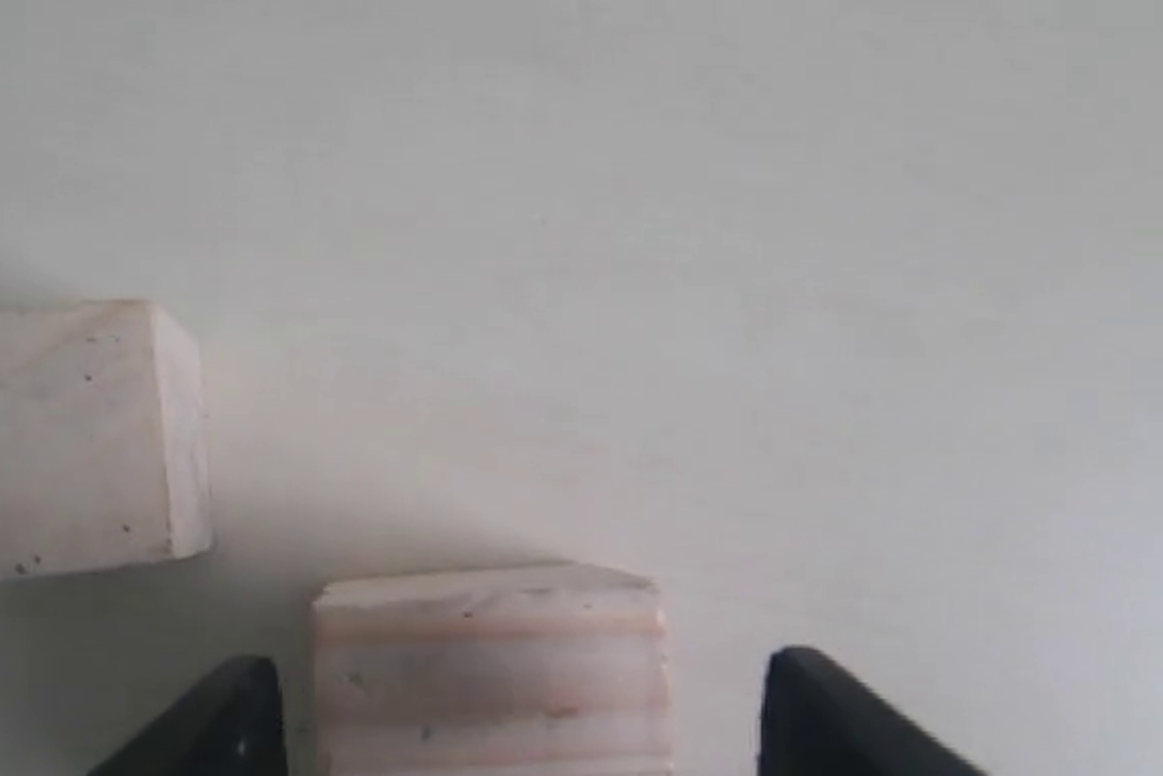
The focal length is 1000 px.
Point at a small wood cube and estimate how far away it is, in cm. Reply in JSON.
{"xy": [37, 441], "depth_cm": 14.5}
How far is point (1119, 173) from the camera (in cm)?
21.2
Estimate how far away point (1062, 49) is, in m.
0.212
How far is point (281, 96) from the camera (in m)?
0.192
